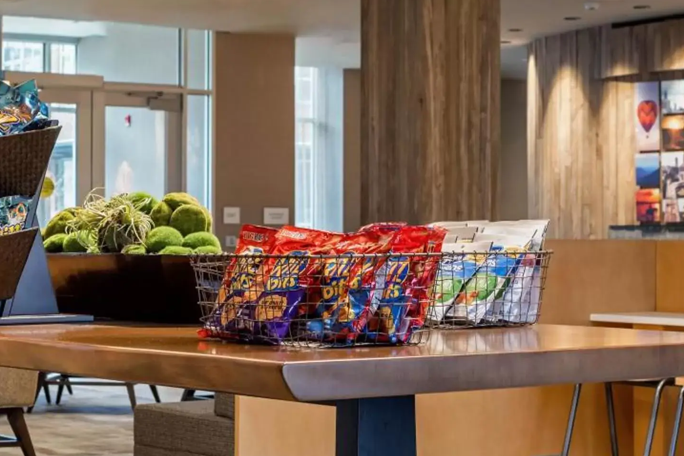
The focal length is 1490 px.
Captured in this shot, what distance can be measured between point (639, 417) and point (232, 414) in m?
1.93

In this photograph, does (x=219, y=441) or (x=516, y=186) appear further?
(x=516, y=186)

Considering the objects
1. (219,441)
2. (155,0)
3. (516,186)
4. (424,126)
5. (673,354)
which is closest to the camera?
(673,354)

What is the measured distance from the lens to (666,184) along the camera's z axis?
12.8m

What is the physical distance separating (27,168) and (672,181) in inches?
424

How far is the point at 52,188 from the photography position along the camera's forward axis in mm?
8416

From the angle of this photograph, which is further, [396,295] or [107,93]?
[107,93]

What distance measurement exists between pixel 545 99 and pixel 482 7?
5967mm

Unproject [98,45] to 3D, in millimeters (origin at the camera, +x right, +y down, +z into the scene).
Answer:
(-2164, -1618, 13171)

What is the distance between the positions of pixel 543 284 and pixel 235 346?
58cm

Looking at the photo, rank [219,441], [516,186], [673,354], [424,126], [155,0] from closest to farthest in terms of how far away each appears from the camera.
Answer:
[673,354] < [219,441] < [424,126] < [155,0] < [516,186]

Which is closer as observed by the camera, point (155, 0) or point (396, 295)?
point (396, 295)

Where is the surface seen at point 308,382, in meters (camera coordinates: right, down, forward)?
(-0.03, 0.15, 1.46)

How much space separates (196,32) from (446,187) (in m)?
6.13

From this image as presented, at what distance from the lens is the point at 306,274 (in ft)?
5.81

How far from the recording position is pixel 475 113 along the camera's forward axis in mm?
8102

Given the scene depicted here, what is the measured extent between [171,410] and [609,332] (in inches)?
140

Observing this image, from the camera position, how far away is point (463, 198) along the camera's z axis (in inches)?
318

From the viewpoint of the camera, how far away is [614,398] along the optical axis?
6.04 metres

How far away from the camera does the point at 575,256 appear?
6198mm

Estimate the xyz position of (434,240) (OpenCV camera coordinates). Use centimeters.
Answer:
(12, 2, 192)

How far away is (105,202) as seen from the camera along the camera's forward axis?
291cm

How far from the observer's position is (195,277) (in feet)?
6.87
